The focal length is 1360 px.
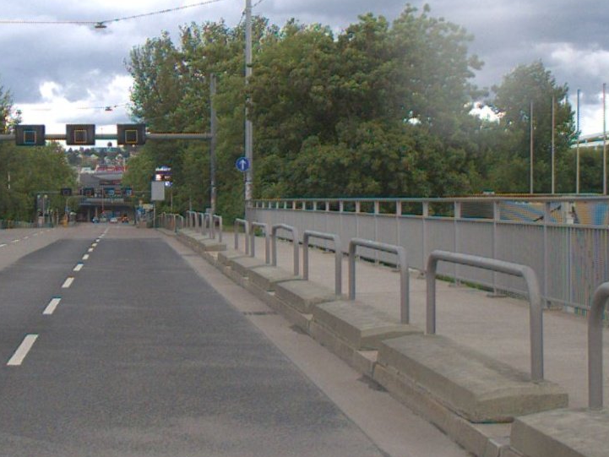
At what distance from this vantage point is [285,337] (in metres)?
15.6

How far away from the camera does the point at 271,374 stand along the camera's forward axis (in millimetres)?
12190

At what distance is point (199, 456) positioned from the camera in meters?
8.34

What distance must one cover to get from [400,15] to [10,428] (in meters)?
69.3

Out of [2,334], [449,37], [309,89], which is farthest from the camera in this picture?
[449,37]

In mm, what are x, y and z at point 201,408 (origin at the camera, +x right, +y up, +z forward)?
(-776, -1294, 10283)

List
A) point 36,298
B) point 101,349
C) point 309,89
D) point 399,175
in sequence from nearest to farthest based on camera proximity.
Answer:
point 101,349
point 36,298
point 399,175
point 309,89

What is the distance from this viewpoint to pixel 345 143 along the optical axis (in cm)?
5194

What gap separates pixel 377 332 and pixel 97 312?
6.95 m

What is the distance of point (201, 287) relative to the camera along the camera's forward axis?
2519cm

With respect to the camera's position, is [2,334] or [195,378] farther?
[2,334]

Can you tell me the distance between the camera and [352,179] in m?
50.3

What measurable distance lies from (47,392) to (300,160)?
41.2m

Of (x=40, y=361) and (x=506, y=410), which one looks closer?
(x=506, y=410)

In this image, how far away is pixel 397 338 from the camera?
12888 mm

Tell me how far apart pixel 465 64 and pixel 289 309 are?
59.3 metres

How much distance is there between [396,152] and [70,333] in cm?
3497

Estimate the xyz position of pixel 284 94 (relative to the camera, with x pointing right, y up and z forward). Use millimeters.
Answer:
(-844, 5152, 54995)

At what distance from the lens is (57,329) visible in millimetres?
16220

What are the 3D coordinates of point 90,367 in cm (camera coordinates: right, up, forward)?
(-198, -122, 1253)

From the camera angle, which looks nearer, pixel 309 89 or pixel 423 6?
pixel 309 89

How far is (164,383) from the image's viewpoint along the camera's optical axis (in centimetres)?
1166

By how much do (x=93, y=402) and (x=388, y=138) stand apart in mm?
40555
